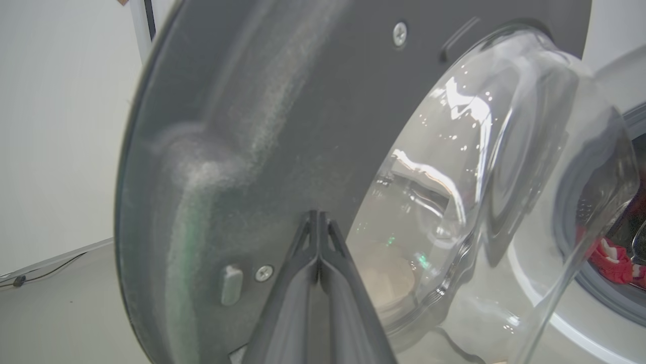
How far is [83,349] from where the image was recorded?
0.458 meters

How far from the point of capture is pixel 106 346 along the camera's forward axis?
1.549ft

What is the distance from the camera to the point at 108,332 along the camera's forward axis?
49.4 centimetres

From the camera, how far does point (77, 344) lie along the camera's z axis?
0.465 meters

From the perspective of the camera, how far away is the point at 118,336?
488 mm
